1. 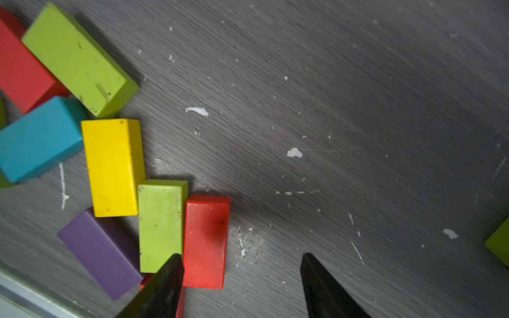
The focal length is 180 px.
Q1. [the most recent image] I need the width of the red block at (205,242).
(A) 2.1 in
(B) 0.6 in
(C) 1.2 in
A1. C

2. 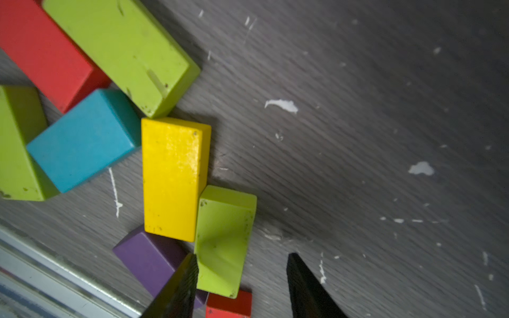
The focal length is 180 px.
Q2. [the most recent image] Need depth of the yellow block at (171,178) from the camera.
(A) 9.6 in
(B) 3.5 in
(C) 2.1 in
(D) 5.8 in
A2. B

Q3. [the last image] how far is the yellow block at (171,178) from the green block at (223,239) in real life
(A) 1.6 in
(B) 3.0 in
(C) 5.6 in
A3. A

